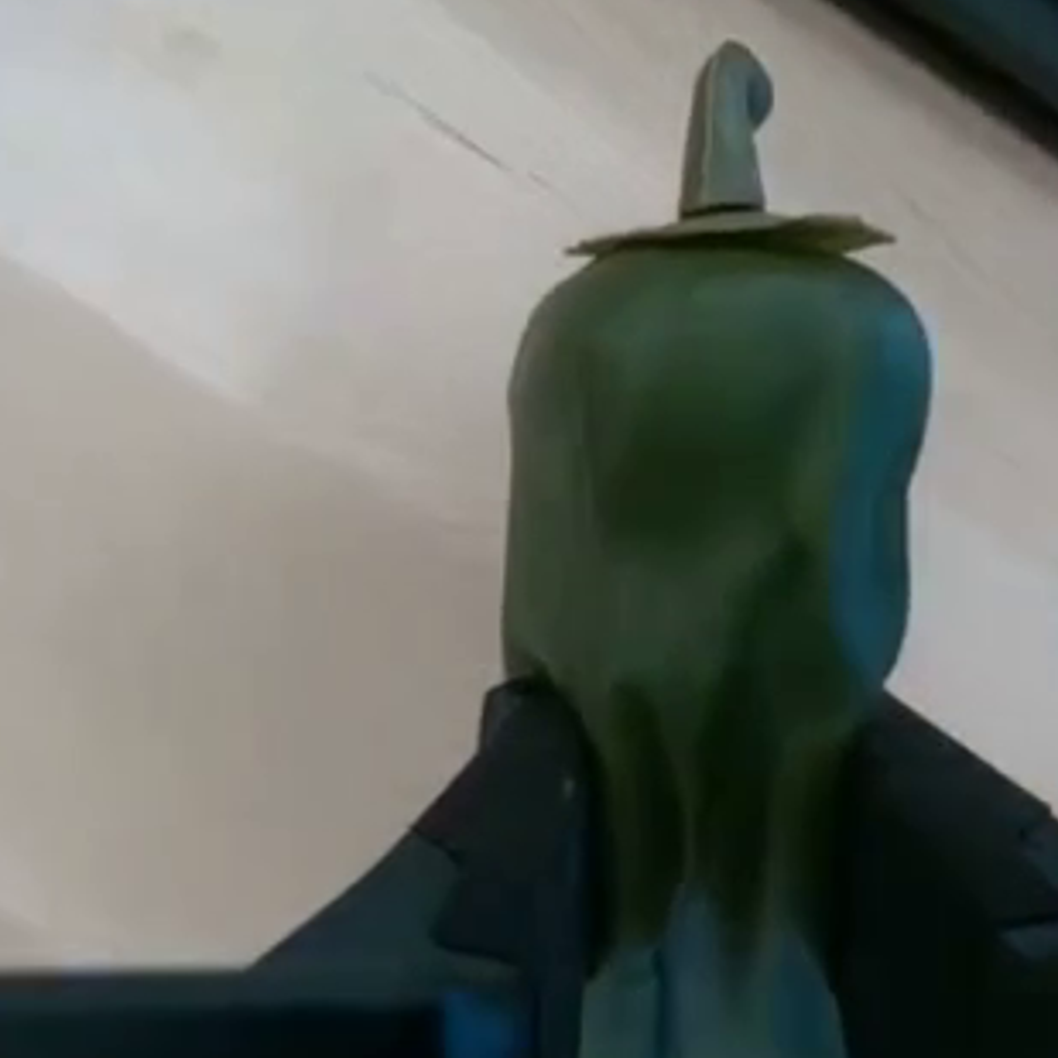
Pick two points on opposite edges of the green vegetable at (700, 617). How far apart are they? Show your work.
Physical size ≈ 3.4 cm
Edge pixels: (505, 599), (901, 636)
Size in pixels = sqrt((901 - 505)^2 + (636 - 599)^2) = 398 px
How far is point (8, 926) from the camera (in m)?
0.17
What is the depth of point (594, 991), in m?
0.09
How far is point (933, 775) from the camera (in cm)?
8.3
